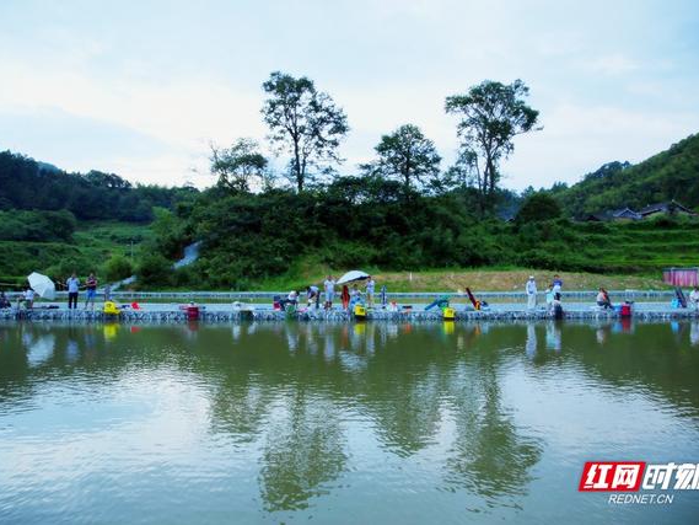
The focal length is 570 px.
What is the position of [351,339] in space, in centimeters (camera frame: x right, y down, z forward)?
(7, 228, 1669)

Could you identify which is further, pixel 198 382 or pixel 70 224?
pixel 70 224

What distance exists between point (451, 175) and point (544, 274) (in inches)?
477

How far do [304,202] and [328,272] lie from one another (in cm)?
617

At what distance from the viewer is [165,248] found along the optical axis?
36.5 meters

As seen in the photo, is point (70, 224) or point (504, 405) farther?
point (70, 224)

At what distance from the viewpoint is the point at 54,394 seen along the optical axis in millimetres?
10272

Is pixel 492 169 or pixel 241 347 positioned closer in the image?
pixel 241 347

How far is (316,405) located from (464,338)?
841 centimetres

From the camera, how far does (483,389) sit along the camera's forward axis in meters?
10.4

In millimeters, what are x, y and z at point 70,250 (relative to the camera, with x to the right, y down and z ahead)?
(-26057, -1150, 52885)

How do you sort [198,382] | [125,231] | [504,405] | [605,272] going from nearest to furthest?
[504,405], [198,382], [605,272], [125,231]

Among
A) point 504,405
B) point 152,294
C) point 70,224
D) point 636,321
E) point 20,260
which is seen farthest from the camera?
point 70,224

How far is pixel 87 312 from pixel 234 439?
16.5 meters

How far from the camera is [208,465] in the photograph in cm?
699

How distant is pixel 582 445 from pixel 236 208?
31.0m

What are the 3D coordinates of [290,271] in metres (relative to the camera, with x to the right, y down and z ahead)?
(-3.58, 0.52, 34.43)

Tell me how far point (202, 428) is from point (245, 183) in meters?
32.9

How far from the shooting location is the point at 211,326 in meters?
20.4

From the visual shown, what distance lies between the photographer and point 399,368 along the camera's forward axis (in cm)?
1232

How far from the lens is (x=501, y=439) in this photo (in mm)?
7753

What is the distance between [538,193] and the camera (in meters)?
51.5

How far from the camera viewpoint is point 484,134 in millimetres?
46536
